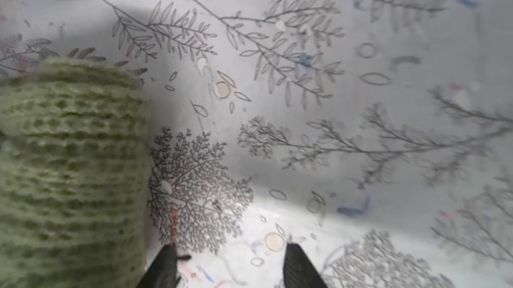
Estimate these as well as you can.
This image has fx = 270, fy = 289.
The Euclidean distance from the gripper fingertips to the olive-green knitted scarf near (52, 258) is 61 mm.
